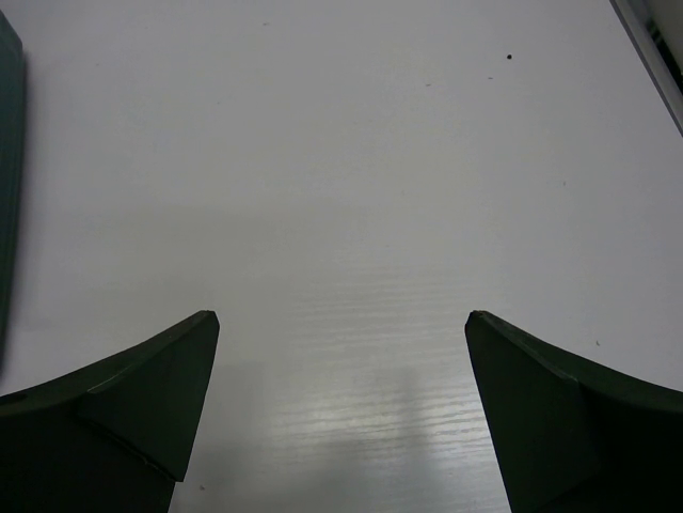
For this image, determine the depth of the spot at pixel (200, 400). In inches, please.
The estimated depth of the spot at pixel (200, 400) from the camera is 5 in.
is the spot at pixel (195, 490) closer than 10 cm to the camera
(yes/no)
no
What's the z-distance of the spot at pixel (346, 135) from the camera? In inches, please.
The depth of the spot at pixel (346, 135) is 11 in.
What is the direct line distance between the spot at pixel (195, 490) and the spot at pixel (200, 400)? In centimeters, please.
The 3D distance between the spot at pixel (195, 490) and the spot at pixel (200, 400) comes to 8 cm.
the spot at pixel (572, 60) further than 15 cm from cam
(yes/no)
yes
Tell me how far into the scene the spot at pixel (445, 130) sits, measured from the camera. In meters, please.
The spot at pixel (445, 130) is at a depth of 0.28 m.
